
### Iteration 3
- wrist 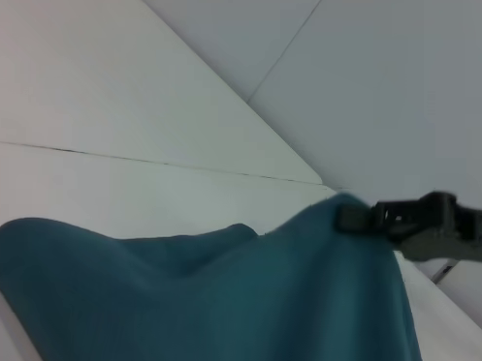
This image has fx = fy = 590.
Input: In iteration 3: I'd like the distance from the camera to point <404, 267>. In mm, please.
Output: 728 millimetres.

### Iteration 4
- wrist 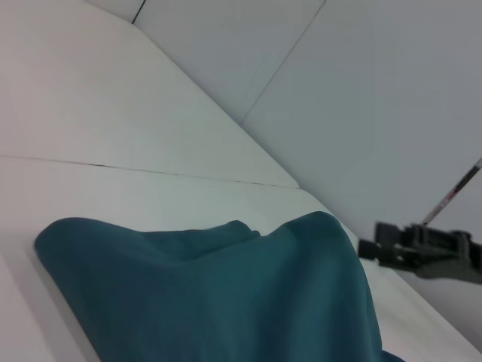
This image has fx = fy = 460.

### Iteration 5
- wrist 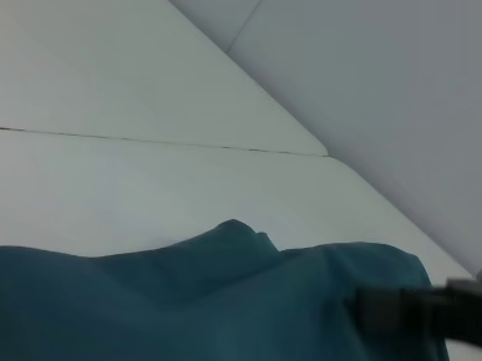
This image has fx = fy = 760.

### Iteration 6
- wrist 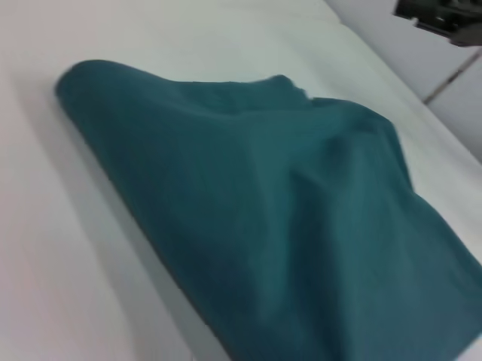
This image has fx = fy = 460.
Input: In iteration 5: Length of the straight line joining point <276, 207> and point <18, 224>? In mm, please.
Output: 268 millimetres.
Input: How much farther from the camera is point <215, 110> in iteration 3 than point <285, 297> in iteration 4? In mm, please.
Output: 405 millimetres.
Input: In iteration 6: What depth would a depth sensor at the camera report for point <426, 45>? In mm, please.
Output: 733 millimetres.
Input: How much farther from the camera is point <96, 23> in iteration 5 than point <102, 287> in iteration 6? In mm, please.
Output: 495 millimetres.
